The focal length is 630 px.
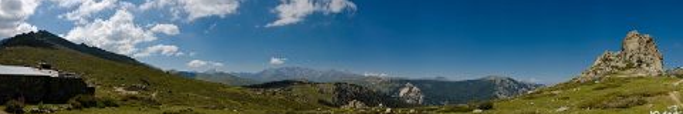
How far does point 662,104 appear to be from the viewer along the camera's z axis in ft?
109

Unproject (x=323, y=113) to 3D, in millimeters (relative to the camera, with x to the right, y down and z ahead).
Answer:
(-1648, 5019, 56540)

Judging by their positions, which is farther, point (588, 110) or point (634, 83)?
point (634, 83)

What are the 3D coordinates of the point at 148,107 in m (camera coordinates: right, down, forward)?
(-17.70, 4.62, 58.08)

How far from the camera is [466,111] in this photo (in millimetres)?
50582

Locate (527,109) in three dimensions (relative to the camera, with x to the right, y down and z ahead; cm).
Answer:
(1425, 397, 4823)

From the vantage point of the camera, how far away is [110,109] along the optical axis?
177 ft

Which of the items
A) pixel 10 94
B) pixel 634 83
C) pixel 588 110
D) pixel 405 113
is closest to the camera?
pixel 588 110

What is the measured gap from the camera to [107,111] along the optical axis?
50531mm

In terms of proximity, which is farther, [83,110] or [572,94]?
[572,94]

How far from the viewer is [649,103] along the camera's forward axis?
3782 cm

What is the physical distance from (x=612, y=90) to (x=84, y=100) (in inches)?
2028

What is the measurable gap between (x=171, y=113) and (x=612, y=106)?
32.0 meters

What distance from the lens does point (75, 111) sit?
1911 inches

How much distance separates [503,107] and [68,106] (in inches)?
1406

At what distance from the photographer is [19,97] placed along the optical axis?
6217 centimetres

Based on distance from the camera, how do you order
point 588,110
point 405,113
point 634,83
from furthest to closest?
point 634,83 > point 405,113 > point 588,110

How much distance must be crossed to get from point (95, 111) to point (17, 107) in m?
7.08

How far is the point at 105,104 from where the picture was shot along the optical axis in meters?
56.5

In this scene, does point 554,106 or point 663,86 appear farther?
point 663,86

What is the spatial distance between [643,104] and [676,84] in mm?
32000

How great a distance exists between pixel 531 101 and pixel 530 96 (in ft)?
44.3

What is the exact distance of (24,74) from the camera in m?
65.4
